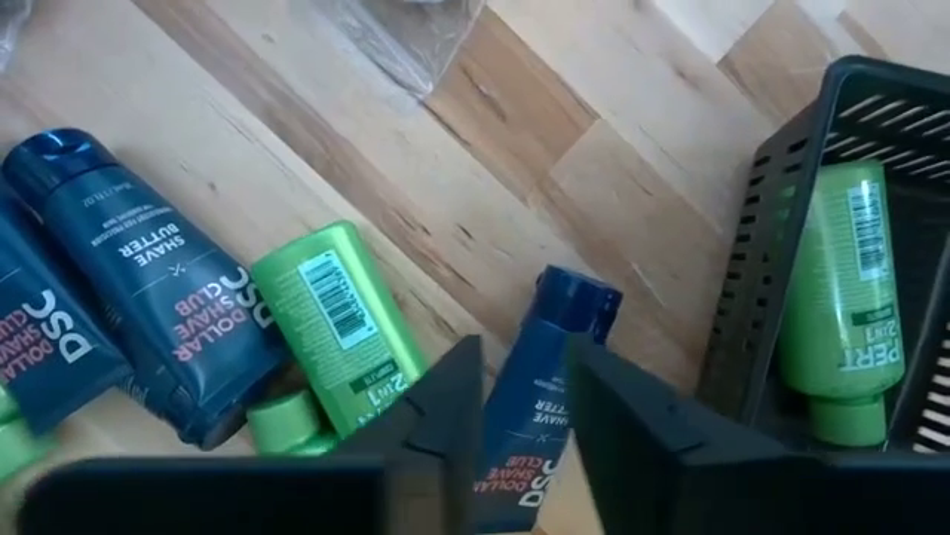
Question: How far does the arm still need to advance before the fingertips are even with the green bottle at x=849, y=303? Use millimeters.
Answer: roughly 51 millimeters

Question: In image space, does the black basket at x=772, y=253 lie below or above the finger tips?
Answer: above

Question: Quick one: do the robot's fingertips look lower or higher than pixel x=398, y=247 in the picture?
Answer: lower

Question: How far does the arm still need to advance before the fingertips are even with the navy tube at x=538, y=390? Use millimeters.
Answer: roughly 40 millimeters

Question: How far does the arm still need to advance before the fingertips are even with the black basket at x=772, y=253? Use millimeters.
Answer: roughly 42 millimeters

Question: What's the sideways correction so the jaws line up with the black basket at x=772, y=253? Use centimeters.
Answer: 7.7 centimeters right

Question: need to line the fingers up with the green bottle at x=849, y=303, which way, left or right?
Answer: right

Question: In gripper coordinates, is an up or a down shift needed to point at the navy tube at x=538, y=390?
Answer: down

